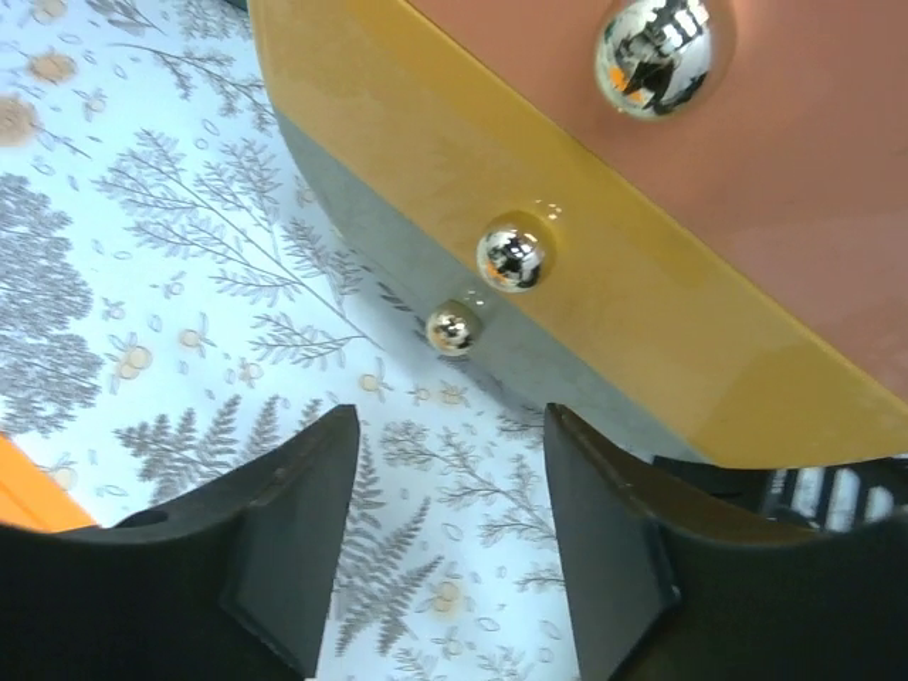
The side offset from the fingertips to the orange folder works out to 17.5 cm left.
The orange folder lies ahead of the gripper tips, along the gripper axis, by 1.6 cm.
